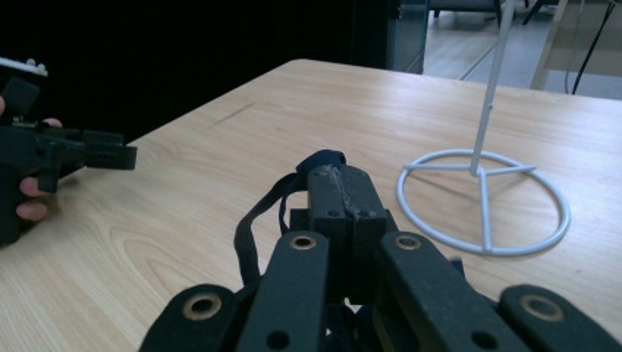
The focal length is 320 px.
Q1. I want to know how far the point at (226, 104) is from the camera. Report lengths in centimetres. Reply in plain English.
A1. The point at (226, 104) lies at roughly 50.3cm from the camera.

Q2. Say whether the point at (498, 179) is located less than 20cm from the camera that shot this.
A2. No.

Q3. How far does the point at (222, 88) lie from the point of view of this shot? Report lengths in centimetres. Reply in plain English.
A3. Along the camera's viewing axis, the point at (222, 88) is 133.0cm out.

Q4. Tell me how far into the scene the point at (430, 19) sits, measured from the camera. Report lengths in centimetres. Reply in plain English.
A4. In camera coordinates, the point at (430, 19) has a depth of 338.7cm.

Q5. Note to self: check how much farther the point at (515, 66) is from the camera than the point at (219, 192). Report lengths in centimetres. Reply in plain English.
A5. From the viewpoint, the point at (515, 66) is farther than the point at (219, 192) by approximately 181.8cm.

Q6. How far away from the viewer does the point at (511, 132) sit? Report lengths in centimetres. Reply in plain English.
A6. The point at (511, 132) sits 35.8cm from the camera.

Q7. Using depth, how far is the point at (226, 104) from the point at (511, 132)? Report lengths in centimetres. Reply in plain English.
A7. The direct distance between the point at (226, 104) and the point at (511, 132) works out to 39.2cm.

